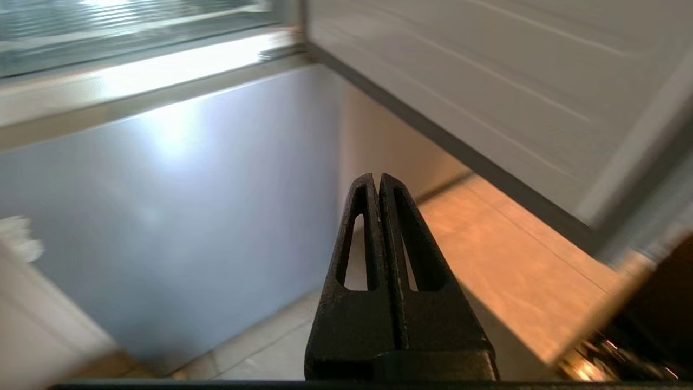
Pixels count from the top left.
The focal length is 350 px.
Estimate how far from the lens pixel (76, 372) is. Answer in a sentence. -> The depth of pixel (76, 372) is 82.9 cm.
